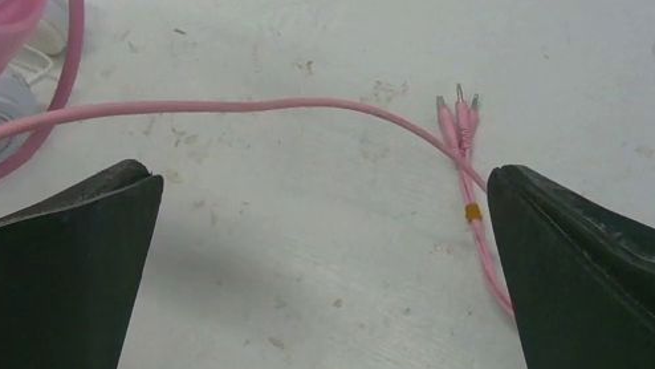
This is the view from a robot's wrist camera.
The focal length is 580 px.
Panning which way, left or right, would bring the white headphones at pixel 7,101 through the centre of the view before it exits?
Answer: Left.
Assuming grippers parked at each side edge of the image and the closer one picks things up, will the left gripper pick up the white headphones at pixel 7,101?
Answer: Yes.
